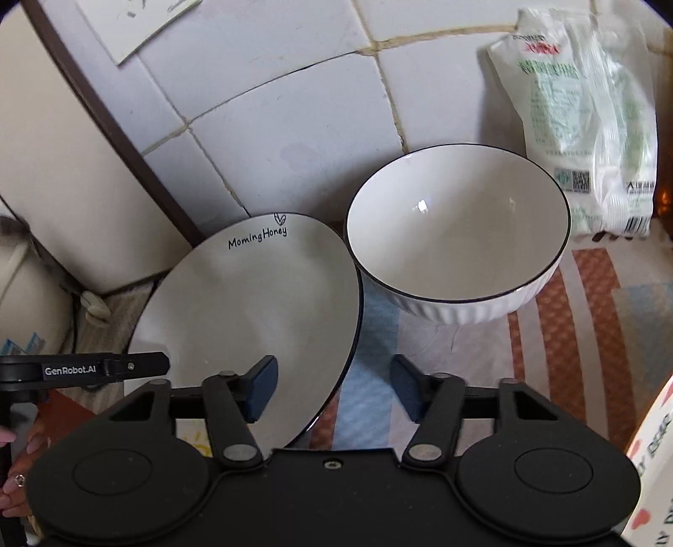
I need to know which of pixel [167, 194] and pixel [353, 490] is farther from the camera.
pixel [167, 194]
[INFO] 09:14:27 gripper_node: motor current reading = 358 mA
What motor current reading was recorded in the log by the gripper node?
The recorded motor current was 358 mA.
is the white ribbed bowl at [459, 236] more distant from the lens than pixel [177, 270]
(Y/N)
N.
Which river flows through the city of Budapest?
The Danube
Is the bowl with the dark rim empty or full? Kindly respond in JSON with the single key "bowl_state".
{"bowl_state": "empty"}
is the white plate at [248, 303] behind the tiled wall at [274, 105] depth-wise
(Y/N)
Y.
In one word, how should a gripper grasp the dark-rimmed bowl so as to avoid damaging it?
Gently
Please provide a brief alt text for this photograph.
Gripper facing dishes by a tiled wall
